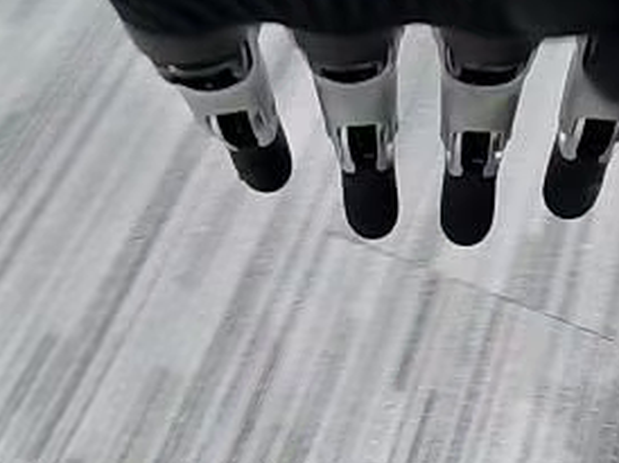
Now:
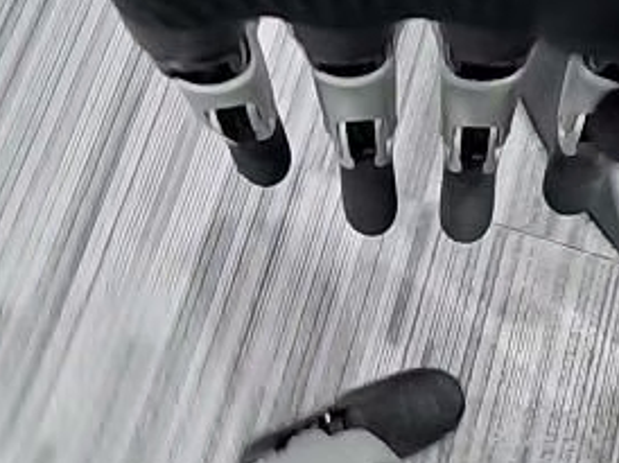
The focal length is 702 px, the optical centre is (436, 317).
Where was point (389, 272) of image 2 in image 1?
[399, 331]
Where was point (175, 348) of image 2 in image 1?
[204, 380]
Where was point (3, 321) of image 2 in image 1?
[49, 344]
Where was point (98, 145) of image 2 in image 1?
[153, 198]
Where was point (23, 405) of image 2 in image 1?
[60, 421]
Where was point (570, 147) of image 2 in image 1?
on the gripper
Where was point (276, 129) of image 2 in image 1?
on the gripper
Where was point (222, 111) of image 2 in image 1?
on the gripper
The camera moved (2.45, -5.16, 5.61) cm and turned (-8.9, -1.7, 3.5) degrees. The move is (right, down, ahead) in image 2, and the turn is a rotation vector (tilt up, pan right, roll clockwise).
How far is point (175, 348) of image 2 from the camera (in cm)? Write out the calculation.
Same point in image 1: (204, 380)
Lens distortion: small
Corrected for the turn = (204, 380) rotated by (8.9, 1.7, -3.5) degrees = (229, 284)
Parallax in y = 284 − 348 = -64 px
Pixels from centre = 284 − 317 = -33 px
Depth = (focal length × move down − pixels from centre × move ahead) ÷ parallax = (702 × (-5.16) − (-33) × 5.61) ÷ (-64) = (-3622.32 − (-185.13)) ÷ (-64) = -3437.19 ÷ (-64) = 53.7 cm
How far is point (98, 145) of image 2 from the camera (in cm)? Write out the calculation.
Same point in image 1: (153, 198)
Lens distortion: small
Corrected for the turn = (153, 198) rotated by (8.9, 1.7, -3.5) degrees = (157, 102)
Parallax in x = 157 − 98 = 59 px
Pixels from centre = 157 − 436 = -279 px
Depth = (focal length × move right − pixels from centre × move ahead) ÷ parallax = (702 × 2.45 − (-279) × 5.61) ÷ 59 = (1719.9 − (-1565.19)) ÷ 59 = 3285.09 ÷ 59 = 55.7 cm
